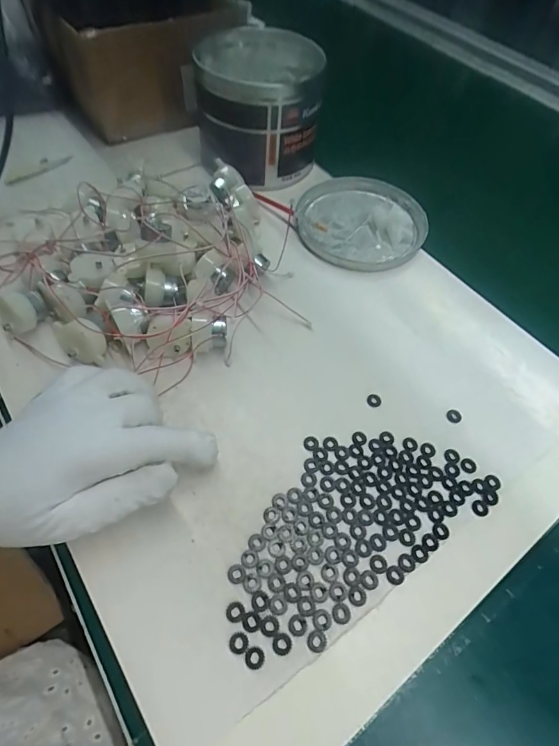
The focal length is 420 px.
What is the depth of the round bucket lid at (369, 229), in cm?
42.9
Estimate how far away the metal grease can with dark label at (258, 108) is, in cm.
45.8
